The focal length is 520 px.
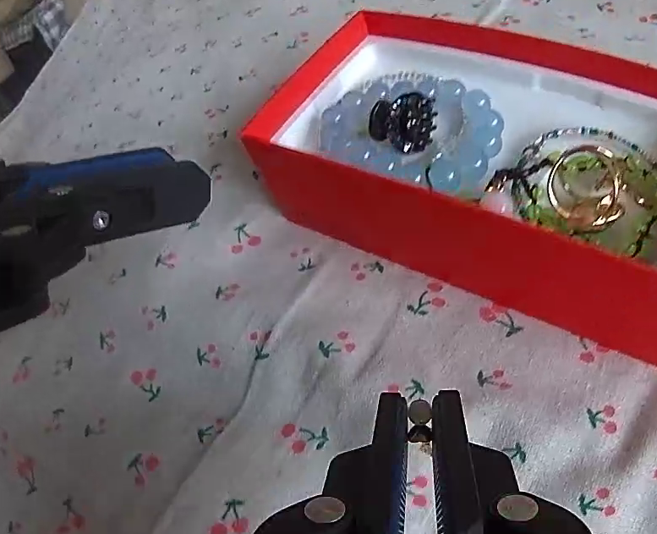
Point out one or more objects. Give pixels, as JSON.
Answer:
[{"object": "small gold stud", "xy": [418, 414]}]

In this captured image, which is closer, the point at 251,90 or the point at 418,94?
the point at 418,94

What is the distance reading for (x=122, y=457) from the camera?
195mm

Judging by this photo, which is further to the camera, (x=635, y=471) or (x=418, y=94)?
(x=418, y=94)

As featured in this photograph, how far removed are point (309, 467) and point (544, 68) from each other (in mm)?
182

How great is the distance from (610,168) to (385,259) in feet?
0.321

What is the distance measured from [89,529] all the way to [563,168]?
232mm

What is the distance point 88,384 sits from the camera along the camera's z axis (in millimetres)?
223

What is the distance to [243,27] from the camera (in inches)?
14.56

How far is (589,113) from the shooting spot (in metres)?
0.182

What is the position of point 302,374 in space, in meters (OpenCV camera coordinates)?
(-0.010, 0.040, 0.194)

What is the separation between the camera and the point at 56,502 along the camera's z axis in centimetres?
18.9

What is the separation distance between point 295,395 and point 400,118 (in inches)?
4.37

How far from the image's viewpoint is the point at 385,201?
0.179 meters

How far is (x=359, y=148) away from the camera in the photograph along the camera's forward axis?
19.9 cm

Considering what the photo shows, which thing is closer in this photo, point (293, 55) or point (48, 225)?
point (48, 225)

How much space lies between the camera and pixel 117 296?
24.4 centimetres

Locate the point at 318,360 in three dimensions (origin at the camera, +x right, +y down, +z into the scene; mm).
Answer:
(-4, 35, 195)
